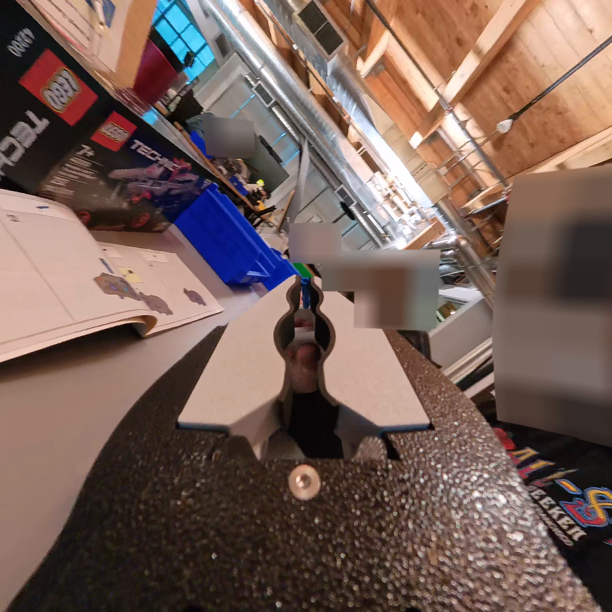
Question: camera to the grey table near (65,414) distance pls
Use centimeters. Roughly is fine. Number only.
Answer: 16

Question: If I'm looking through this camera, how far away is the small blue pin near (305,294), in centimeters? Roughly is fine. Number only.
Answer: 13

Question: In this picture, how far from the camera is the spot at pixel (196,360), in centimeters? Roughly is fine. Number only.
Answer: 8

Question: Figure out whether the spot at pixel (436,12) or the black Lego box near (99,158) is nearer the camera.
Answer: black Lego box near (99,158)

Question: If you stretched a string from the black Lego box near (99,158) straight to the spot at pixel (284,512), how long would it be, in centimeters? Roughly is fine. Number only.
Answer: 30

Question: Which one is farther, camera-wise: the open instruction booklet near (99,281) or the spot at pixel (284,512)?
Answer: open instruction booklet near (99,281)

